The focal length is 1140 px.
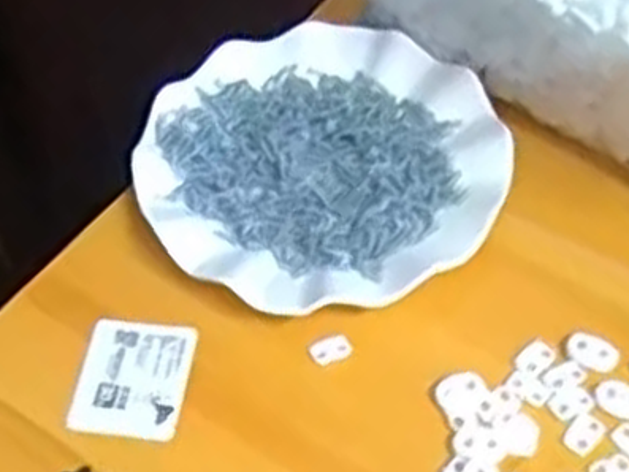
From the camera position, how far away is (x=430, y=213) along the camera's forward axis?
21.95 inches

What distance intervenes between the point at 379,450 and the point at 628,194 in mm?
191

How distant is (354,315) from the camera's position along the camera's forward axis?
0.534m

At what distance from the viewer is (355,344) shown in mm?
529

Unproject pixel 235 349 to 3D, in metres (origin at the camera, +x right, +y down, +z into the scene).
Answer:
(-0.037, 0.053, 0.532)

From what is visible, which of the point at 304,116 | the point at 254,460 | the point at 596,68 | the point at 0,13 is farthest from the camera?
the point at 0,13

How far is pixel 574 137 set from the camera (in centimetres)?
60.2

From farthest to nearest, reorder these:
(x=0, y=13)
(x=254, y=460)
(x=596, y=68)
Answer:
(x=0, y=13) → (x=596, y=68) → (x=254, y=460)

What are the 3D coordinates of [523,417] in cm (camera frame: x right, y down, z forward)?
(9.0, 7.8, 50.0)

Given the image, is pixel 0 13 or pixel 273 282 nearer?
pixel 273 282

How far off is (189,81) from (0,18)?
12.85 inches

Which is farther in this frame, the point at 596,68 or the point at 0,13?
the point at 0,13

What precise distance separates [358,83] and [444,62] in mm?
47

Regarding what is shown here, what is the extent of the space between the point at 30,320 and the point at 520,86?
0.276 metres

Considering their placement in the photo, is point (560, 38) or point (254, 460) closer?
point (254, 460)

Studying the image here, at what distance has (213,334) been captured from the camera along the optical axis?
1.765ft

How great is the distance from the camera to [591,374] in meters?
0.513

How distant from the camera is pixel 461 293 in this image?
53.5 cm

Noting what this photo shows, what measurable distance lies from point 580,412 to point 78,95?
0.601 m

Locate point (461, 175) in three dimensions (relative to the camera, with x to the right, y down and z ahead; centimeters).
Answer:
(7.3, -3.0, 57.2)

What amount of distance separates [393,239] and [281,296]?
0.065 metres

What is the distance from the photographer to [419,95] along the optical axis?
23.91 inches

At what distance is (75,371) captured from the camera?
521 millimetres
